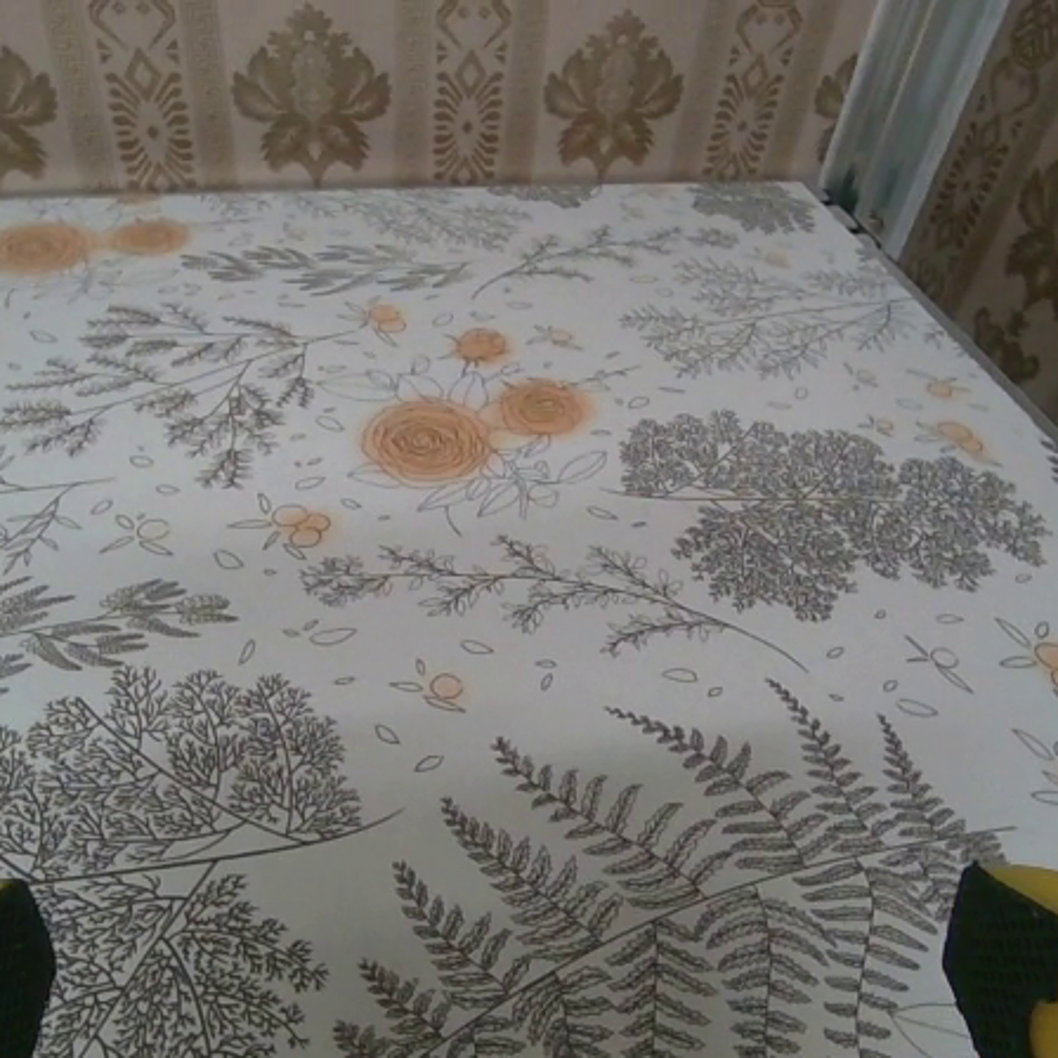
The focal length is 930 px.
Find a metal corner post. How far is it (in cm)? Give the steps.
Location: (898, 107)
Edges: (854, 86), (954, 129)
Apparent size = sqrt((954 - 854)^2 + (129 - 86)^2) = 109 px
True size: about 5.2 cm
Distance from the camera = focal length * true size / apparent size = 930 * 5.2 / 109 = 44.4 cm
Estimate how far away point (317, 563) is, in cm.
24.7
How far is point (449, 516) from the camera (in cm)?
26.5
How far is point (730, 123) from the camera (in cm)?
45.1
